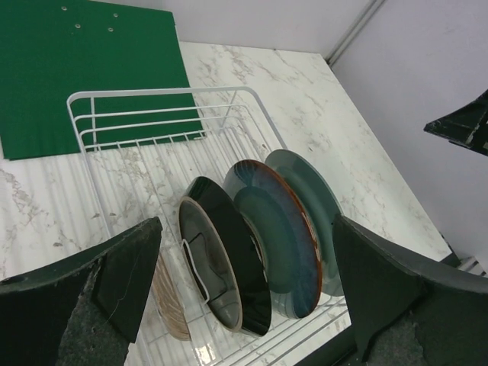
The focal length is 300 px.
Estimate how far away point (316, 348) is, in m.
0.476
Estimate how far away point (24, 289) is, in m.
0.065
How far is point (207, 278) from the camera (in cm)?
37.2
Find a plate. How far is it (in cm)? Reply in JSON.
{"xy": [273, 213], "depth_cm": 32.3}
